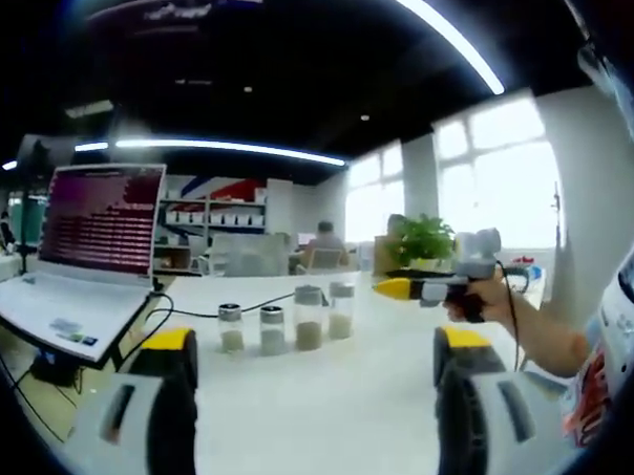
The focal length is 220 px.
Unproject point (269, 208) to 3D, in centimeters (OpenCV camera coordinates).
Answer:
(-120.3, -73.9, 539.9)

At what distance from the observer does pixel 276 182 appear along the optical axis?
5.555m

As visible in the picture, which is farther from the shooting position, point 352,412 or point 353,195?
point 353,195

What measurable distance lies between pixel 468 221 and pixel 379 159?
2.169 metres

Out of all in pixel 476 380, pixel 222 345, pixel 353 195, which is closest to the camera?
pixel 476 380

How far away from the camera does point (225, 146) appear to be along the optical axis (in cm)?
331.1

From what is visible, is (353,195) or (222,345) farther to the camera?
(353,195)

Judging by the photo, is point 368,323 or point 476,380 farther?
point 368,323

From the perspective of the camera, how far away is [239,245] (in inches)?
65.76

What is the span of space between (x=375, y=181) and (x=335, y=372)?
156.36 inches

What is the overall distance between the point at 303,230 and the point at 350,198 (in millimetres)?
1624

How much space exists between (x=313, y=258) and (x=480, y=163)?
97.55 inches

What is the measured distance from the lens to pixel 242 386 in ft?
0.846

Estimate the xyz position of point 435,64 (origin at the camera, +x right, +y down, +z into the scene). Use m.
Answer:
(1.280, -1.869, 1.544)

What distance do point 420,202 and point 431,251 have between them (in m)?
2.157

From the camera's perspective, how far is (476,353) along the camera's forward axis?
2.49 inches

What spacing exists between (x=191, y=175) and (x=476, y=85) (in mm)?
5984

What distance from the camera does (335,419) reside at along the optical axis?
0.199m

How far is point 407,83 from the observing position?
1.992 metres

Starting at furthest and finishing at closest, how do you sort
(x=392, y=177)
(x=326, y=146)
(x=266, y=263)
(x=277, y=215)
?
(x=277, y=215), (x=326, y=146), (x=392, y=177), (x=266, y=263)

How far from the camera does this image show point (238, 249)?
65.55 inches

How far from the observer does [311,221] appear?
229.38 inches

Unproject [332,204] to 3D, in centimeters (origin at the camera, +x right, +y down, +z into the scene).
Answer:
(37.3, -79.7, 532.3)
